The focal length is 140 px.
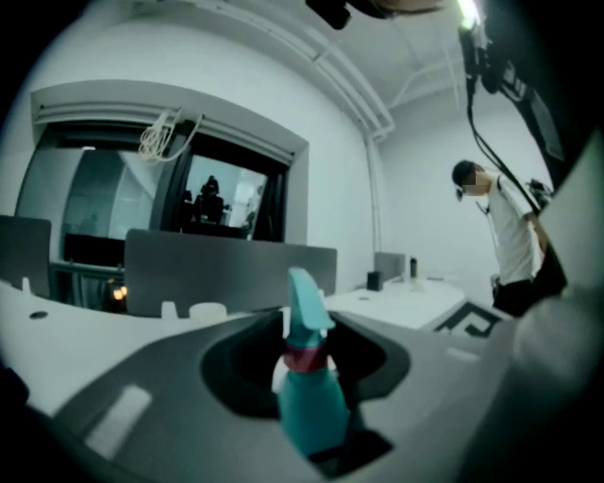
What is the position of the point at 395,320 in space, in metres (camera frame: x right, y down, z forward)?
(0.315, 0.267, 0.397)

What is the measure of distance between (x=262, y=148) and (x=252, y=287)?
920 mm

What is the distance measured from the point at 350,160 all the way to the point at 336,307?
137.5 cm

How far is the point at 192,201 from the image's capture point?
34.52 inches

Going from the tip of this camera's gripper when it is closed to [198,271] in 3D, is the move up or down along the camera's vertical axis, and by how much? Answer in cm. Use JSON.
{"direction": "down", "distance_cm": 3.0}

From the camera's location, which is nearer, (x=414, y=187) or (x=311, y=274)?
(x=311, y=274)

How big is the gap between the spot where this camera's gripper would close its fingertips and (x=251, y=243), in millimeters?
375

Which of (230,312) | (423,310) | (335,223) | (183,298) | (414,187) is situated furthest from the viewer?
(414,187)

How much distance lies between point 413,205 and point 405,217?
0.187 m

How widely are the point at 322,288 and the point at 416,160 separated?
6.667 ft

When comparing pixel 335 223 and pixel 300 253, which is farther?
pixel 335 223

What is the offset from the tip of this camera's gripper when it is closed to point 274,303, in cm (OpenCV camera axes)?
(-11.1, 16.7, 37.1)

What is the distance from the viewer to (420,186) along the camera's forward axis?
4.584 feet

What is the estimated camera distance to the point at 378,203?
1546 millimetres

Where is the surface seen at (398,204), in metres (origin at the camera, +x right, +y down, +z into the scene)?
(1.240, -0.488, 1.612)

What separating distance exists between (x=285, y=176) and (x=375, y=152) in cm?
149.5

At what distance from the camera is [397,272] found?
1.196m

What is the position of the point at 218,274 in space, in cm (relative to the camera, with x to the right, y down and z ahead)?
(-24.7, 9.5, 37.6)

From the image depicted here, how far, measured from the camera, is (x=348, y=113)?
1.451m

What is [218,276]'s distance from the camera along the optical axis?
1.234ft

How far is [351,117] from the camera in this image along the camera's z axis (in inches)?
59.04

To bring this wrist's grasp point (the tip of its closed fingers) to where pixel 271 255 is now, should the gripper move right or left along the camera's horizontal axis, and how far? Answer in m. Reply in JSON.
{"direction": "left", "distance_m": 0.116}

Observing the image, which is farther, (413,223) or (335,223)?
(413,223)

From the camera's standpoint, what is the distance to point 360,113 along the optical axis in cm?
139.8

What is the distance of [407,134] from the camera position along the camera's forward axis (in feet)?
4.814

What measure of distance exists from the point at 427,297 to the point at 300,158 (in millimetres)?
1199

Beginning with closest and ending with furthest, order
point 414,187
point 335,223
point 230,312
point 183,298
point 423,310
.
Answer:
point 183,298 < point 230,312 < point 423,310 < point 335,223 < point 414,187
